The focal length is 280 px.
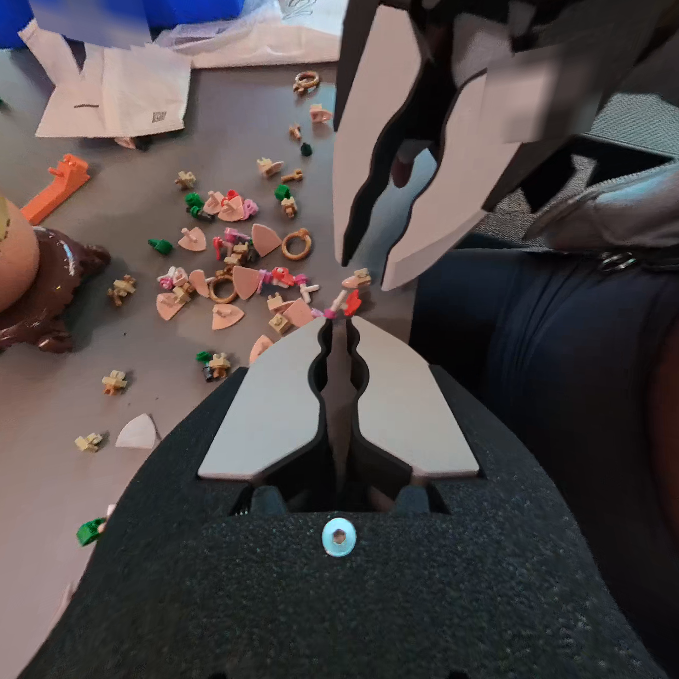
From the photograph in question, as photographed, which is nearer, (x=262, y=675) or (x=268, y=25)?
(x=262, y=675)

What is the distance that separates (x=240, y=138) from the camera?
8.50 inches

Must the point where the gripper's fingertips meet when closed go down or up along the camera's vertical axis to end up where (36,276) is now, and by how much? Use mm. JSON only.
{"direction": "up", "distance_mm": 27}

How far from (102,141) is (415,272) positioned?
28.2 cm

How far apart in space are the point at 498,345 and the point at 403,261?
0.572 feet

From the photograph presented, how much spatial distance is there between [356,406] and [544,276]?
0.265 metres

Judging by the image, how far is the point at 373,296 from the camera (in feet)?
0.536

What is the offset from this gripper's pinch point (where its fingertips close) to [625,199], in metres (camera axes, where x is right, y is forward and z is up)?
(0.178, 0.034, 0.078)

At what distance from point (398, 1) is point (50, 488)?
26.4 centimetres

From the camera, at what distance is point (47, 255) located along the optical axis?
16.5 cm

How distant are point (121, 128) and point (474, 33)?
0.822 feet

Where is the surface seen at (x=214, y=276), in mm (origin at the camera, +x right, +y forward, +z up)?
(-79, 180, 40)

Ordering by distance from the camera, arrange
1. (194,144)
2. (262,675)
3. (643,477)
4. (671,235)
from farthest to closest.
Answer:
1. (194,144)
2. (671,235)
3. (643,477)
4. (262,675)

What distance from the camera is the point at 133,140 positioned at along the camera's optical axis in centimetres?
22.3

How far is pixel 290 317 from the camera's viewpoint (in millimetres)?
159

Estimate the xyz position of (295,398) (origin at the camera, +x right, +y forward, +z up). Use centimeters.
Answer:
(-1.3, 8.3, -1.7)

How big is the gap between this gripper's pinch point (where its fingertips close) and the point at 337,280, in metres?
0.037

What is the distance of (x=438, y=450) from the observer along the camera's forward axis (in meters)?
0.068

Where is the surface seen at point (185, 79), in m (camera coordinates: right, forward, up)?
(-0.125, 0.232, 0.212)

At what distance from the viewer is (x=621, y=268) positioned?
20.9cm

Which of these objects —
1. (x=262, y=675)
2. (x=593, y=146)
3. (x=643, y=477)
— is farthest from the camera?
(x=593, y=146)

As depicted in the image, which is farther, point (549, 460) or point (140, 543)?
point (549, 460)

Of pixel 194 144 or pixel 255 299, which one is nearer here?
pixel 255 299

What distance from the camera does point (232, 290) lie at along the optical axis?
176mm

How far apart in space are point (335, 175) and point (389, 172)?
2.5 centimetres

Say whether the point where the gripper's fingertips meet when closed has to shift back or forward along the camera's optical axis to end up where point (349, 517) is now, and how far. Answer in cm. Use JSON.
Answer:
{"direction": "back", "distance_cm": 9.2}

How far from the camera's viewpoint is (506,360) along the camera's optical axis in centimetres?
24.3
